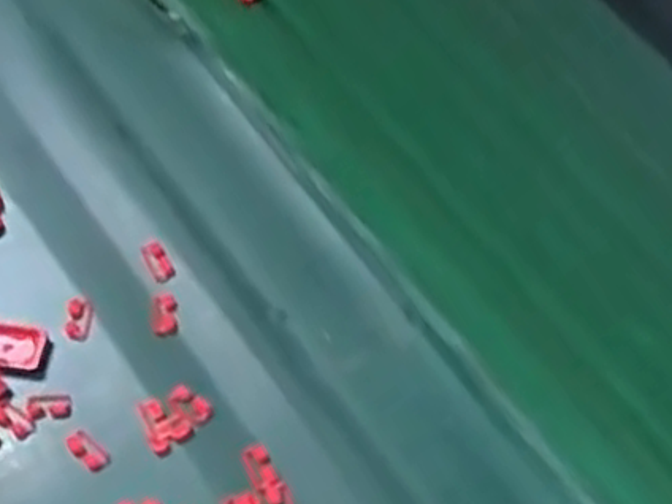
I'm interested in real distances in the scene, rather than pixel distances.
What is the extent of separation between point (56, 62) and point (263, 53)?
89 millimetres

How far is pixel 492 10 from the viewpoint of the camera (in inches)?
20.86

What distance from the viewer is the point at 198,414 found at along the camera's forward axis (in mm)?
373

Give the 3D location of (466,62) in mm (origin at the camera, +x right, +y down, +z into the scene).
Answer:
(60, -87, 516)

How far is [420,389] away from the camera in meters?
0.382

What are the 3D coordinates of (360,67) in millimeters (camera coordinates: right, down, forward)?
(11, -81, 495)

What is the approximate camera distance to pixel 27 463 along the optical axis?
36.8cm

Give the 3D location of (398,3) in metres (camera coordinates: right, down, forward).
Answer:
(0.029, -0.113, 0.512)

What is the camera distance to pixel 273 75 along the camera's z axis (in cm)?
48.0

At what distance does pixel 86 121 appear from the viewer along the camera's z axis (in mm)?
427

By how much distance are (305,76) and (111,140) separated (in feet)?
0.328

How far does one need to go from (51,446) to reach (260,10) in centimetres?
21.6

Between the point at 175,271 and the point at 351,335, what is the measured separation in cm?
6.9

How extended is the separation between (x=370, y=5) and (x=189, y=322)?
0.627 feet

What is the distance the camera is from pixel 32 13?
46.4 cm

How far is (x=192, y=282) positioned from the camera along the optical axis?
0.401 meters

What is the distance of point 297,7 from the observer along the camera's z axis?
1.629 ft
